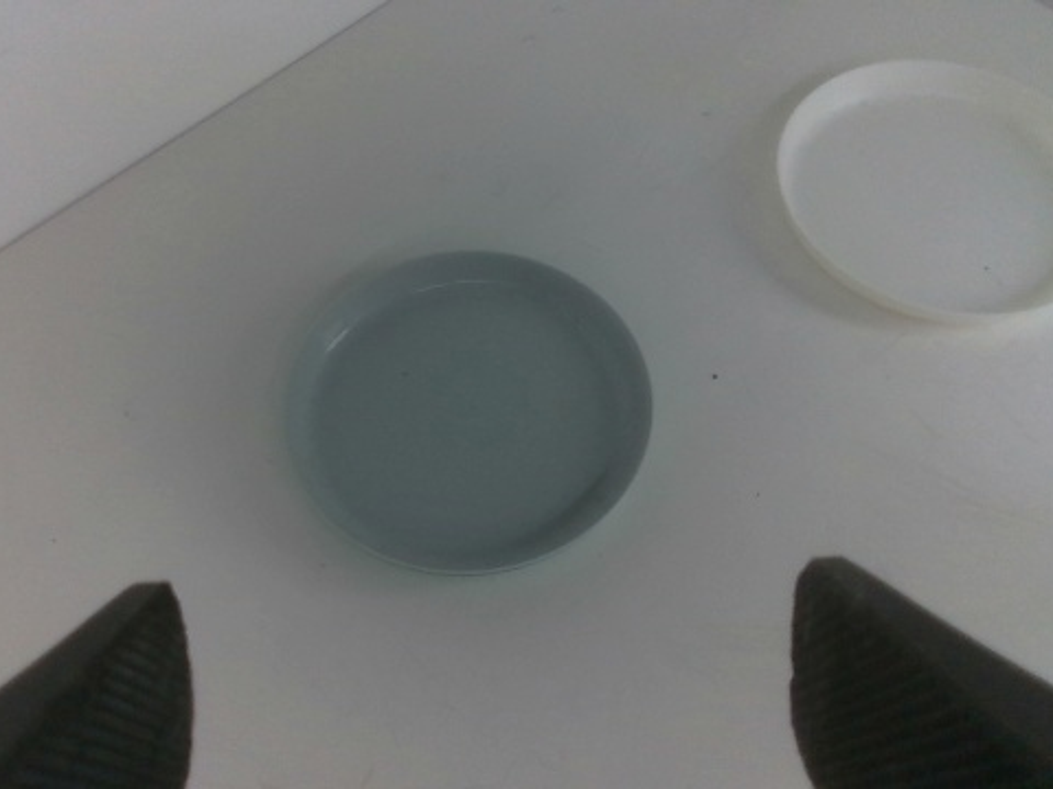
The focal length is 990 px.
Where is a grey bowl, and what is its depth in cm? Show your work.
Location: (470, 410)
Opposite edges: (284, 413), (650, 413)
Span in the image = 650 - 284 = 366 px
Physical span ≈ 19.2 cm
Depth = focal length · physical span / span in the image = 990 · 19.2 / 366 = 51.9 cm
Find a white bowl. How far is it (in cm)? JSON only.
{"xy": [950, 187], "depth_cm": 59.0}
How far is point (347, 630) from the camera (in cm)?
46.9
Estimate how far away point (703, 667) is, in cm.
44.9
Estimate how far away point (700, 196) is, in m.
0.602
